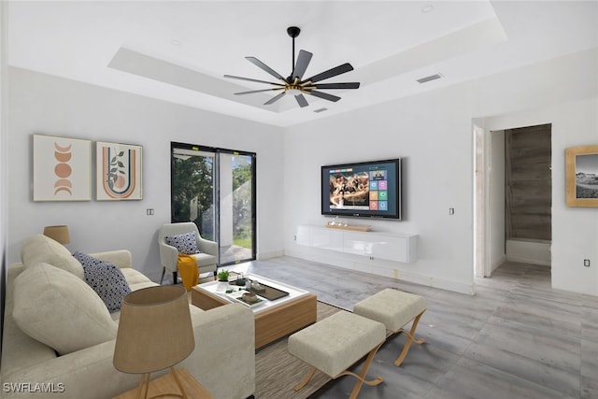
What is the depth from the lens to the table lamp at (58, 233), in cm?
349.7
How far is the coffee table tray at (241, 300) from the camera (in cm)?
283.2
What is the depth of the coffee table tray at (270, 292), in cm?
301.8
